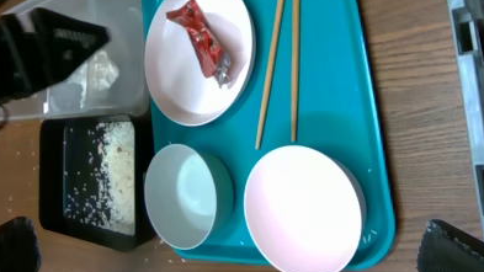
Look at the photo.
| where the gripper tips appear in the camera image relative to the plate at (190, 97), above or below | below |
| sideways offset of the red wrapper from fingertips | left 5.3 cm |
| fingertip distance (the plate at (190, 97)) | 42.5 cm |
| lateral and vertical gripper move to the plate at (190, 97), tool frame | left 5.0 cm, down 14.8 cm |
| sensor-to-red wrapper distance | 51.1 cm |
